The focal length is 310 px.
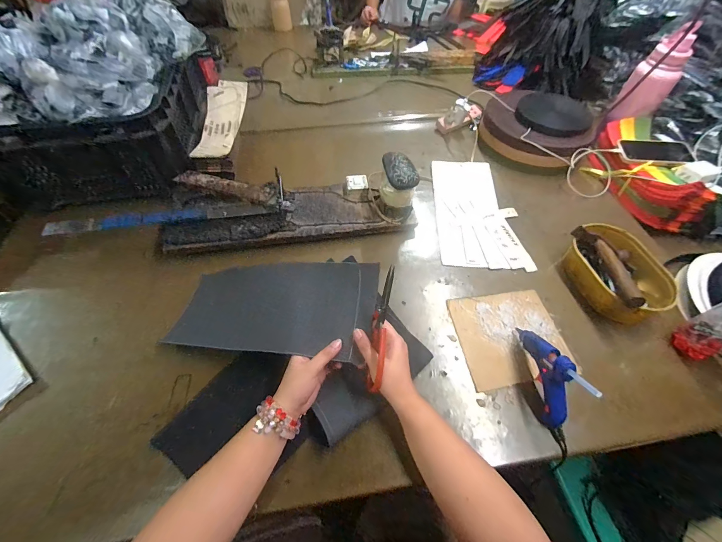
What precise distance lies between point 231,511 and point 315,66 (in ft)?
3.850

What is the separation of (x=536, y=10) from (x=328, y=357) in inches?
44.87

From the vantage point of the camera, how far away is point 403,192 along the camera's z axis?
595 mm

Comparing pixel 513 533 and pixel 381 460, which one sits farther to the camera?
pixel 381 460

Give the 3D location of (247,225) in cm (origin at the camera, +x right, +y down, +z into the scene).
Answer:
(-22.3, -8.9, 60.7)

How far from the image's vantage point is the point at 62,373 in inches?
19.21

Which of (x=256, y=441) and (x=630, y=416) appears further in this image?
(x=630, y=416)

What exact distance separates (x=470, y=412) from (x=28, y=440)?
2.095 feet

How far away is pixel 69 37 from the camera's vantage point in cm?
55.3

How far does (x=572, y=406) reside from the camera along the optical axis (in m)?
0.481

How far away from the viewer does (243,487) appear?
1.191 feet

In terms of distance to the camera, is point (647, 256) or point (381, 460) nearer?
point (381, 460)

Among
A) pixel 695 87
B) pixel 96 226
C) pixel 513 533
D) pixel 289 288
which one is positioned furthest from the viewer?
pixel 695 87

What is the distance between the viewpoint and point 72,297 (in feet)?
1.855

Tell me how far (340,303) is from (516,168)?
2.033 feet

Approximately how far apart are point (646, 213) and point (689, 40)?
33.7 centimetres

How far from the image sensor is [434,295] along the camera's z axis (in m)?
0.574

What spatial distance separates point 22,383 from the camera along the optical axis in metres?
0.467

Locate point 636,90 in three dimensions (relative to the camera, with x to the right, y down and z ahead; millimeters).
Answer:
(618, -403, 689)

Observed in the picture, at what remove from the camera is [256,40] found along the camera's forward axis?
49.61 inches

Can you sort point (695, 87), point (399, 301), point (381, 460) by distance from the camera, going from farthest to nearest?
point (695, 87), point (399, 301), point (381, 460)

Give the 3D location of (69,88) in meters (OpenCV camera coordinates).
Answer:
(-0.488, -0.306, 0.516)

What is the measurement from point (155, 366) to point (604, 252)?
2.592ft
